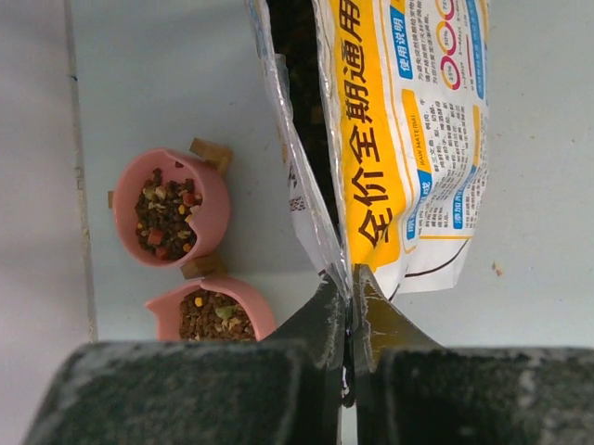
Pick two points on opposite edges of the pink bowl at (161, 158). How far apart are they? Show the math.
Real size ≈ 13.5 cm
Edge pixels: (112, 207), (229, 207)
Size in pixels = 229 - 112 = 117 px
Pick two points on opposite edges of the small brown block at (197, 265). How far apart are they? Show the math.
Real size ≈ 4.5 cm
Edge pixels: (181, 268), (222, 262)
Size in pixels = sqrt((222 - 181)^2 + (268 - 262)^2) = 41 px
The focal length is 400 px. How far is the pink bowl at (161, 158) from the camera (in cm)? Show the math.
Depth = focal length * real size / size in pixels = 400 * 13.5 / 117 = 46.2 cm
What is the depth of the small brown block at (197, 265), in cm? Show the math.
Depth = focal length * real size / size in pixels = 400 * 4.5 / 41 = 43.9 cm
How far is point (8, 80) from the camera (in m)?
0.478
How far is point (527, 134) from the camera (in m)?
0.360
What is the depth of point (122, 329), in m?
0.509
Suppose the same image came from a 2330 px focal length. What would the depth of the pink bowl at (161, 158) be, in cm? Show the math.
Depth = focal length * real size / size in pixels = 2330 * 13.5 / 117 = 268.8 cm
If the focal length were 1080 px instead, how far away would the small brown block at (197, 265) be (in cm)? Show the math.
Depth = focal length * real size / size in pixels = 1080 * 4.5 / 41 = 118.5 cm
